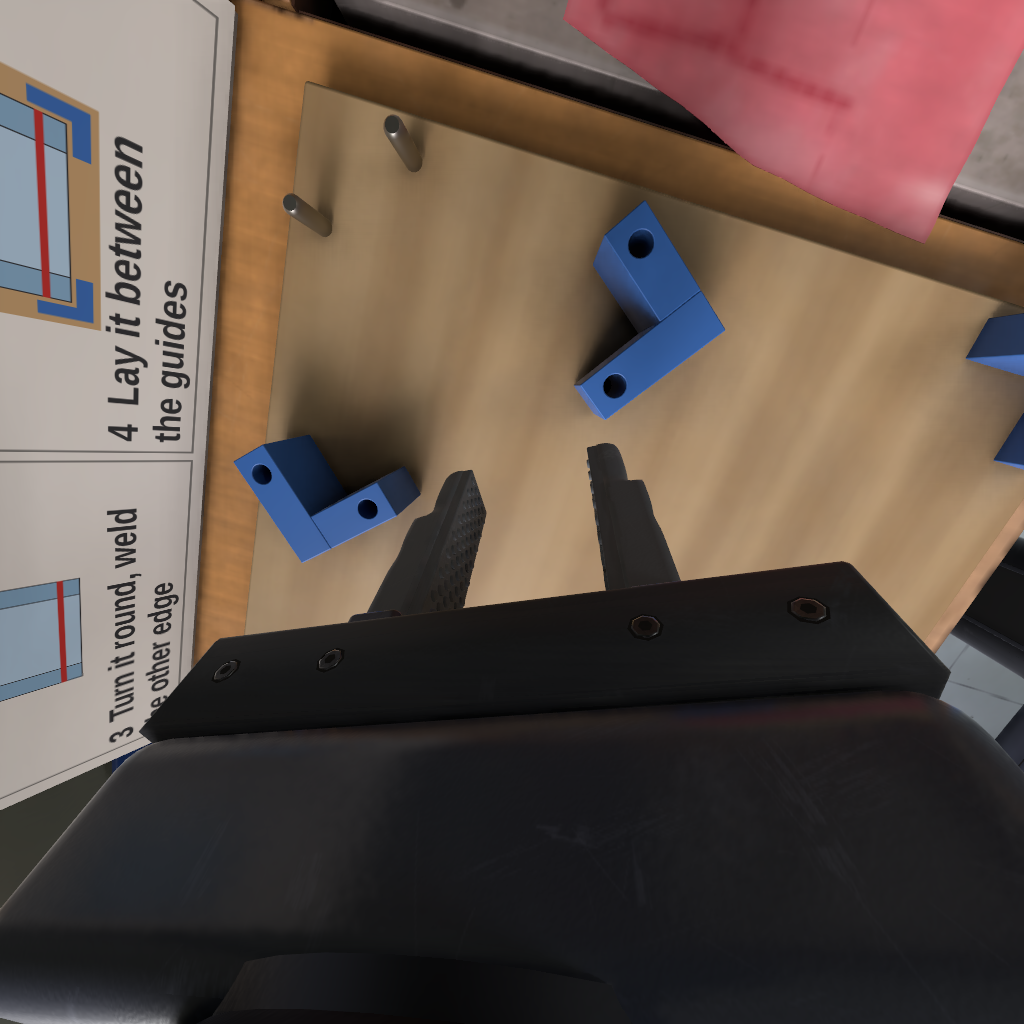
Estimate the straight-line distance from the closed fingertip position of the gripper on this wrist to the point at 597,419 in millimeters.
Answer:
77

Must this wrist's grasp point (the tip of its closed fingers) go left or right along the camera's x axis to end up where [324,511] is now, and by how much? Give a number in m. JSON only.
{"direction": "left", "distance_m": 0.096}

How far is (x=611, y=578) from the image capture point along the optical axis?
0.290ft

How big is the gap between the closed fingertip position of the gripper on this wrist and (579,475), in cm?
7.4

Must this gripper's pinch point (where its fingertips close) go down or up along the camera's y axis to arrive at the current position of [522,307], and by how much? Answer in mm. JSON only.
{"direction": "up", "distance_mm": 87}

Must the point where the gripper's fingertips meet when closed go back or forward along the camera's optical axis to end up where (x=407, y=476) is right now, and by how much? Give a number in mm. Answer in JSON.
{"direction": "forward", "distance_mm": 70}

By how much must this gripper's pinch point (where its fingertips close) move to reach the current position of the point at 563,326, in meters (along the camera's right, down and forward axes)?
(0.017, -0.078, 0.047)

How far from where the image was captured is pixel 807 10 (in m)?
0.177

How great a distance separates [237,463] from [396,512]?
0.076 metres

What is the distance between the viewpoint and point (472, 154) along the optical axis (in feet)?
0.609

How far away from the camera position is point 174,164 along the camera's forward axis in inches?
7.52

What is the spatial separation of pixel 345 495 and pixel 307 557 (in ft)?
0.142

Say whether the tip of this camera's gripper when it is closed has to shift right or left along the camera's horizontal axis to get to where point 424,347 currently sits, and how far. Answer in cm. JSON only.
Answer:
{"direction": "left", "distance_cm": 5.2}

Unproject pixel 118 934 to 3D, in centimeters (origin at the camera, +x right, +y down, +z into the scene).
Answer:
(-4.0, 4.3, 4.3)

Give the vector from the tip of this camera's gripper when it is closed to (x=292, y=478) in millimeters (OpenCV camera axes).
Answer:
(-111, -5, 43)

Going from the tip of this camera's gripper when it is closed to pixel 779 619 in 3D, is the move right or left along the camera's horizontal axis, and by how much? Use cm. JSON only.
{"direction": "right", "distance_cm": 2.7}

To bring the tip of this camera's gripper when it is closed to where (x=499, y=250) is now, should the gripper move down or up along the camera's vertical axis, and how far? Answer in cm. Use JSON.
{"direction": "up", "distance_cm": 11.0}

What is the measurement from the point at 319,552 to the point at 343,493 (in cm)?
4.2

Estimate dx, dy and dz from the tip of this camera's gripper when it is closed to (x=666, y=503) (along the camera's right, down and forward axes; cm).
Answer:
(7.4, 0.7, 6.9)

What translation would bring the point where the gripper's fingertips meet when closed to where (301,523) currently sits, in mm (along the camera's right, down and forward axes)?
(-108, 17, 44)
